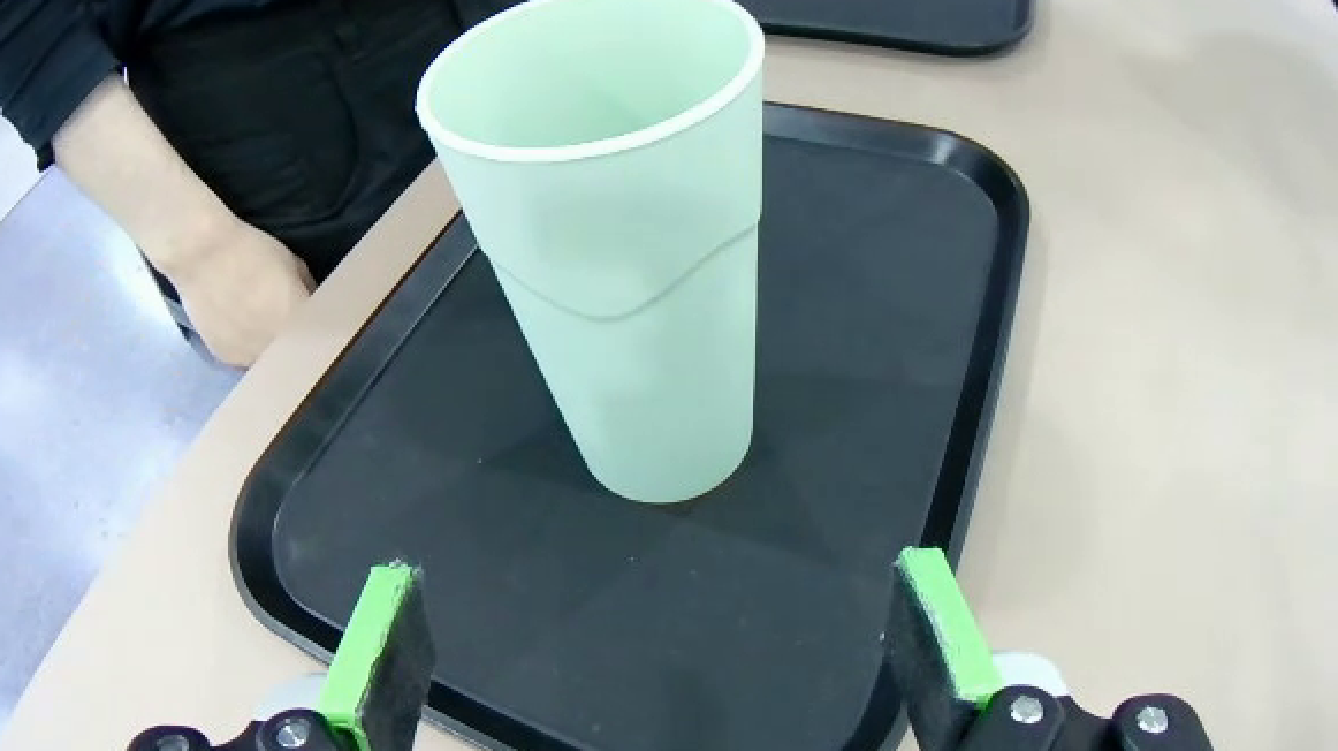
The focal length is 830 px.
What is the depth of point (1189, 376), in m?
0.30
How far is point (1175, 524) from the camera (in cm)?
26.0
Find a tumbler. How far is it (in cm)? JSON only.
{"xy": [616, 245], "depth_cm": 19.1}
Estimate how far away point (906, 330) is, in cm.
33.4
